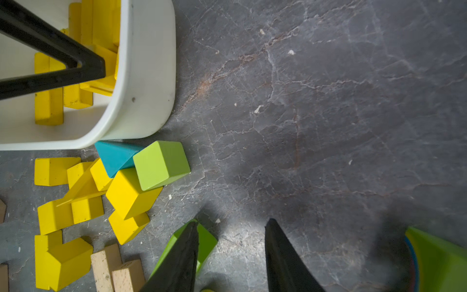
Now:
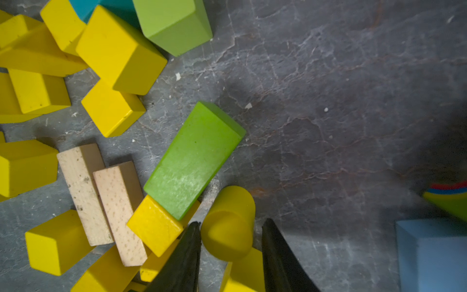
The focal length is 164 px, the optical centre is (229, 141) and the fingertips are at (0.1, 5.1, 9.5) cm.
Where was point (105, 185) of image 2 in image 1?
[119, 283]
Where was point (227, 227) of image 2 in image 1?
out of view
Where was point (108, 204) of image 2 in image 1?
out of view
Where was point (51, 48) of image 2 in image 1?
[93, 189]
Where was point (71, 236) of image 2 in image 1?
out of view
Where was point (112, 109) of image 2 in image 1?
[125, 228]
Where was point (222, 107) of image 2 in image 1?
[199, 220]
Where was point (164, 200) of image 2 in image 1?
out of view
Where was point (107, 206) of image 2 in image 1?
out of view
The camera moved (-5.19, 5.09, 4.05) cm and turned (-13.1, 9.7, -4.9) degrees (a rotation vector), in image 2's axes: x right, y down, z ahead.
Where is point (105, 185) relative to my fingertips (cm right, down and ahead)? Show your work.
Match in image 1: (119, 283)
Lens distortion: small, but non-square pixels can throw off triangulation
Depth ≈ 12.3 cm
Right of the camera ≈ -9.4 cm
Down from the camera ≈ 3.1 cm
Offset = (right, down, depth) − fingertips = (-9.4, 3.1, 12.3) − (0.1, 5.1, 9.5) = (-9.5, -2.0, 2.8) cm
Between the fingers? no
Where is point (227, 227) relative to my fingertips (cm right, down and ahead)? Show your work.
Match in image 1: out of view, so can't triangulate
Depth ≈ 8.4 cm
Right of the camera ≈ -0.1 cm
Down from the camera ≈ 4.1 cm
Offset = (right, down, depth) − fingertips = (-0.1, 4.1, 8.4) − (0.1, 5.1, 9.5) = (-0.2, -1.0, -1.1) cm
Between the fingers? maybe
